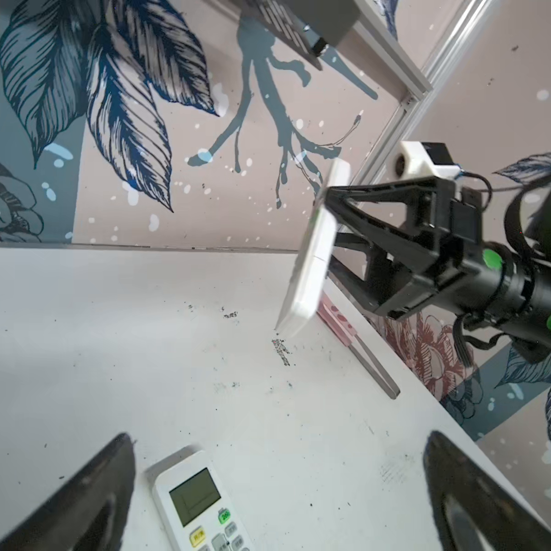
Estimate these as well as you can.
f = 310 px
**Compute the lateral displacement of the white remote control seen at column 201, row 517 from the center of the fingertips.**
5.9 centimeters left

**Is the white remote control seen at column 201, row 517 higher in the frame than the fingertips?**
No

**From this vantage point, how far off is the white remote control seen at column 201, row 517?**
About 25.0 centimeters

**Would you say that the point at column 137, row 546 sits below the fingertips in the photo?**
Yes

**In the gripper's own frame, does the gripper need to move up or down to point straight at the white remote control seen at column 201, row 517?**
Down

